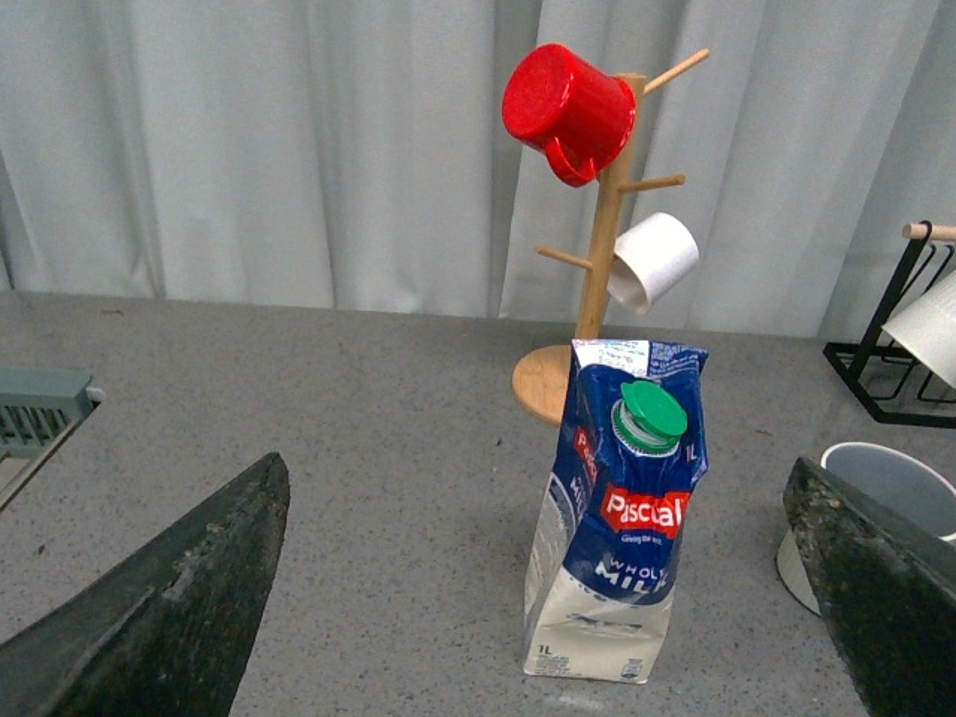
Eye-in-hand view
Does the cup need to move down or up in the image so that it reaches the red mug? up
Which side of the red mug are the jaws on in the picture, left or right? left
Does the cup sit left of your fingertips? no
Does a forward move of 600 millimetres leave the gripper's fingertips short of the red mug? no
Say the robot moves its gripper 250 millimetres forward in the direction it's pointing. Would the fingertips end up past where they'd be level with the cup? no
